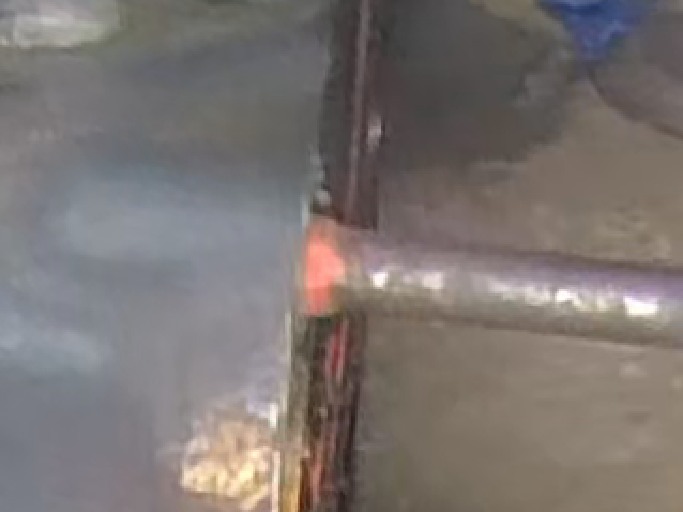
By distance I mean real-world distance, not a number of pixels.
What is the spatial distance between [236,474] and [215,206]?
31 mm

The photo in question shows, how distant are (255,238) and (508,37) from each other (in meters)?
0.68

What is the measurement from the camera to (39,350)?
0.19 m

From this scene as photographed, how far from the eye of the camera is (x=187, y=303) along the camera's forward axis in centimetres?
18.5

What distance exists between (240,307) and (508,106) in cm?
65.0

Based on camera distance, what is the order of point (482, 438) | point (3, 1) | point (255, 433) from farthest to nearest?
point (482, 438) → point (3, 1) → point (255, 433)

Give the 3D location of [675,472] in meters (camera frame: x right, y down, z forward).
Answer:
(0.130, 0.084, 0.620)

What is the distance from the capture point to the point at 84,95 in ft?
0.64

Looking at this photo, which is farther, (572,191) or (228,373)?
(572,191)

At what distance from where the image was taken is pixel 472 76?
823mm

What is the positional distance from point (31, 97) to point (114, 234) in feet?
0.07

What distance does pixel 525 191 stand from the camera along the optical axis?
0.80 metres

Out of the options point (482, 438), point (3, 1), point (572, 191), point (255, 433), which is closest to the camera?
point (255, 433)

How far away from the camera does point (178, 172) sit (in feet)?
0.62

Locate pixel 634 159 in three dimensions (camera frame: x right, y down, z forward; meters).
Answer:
(0.150, -0.049, 0.825)

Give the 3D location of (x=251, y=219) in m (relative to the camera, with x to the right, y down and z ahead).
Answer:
(-0.010, -0.004, 0.186)

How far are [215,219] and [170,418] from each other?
23 millimetres

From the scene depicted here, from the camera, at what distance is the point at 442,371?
0.65 meters

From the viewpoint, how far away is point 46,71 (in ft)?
0.64

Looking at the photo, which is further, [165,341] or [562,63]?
[562,63]

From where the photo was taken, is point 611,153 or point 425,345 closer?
point 425,345

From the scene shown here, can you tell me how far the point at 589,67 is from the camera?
0.86 metres

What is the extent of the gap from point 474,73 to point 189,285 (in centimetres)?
65.1
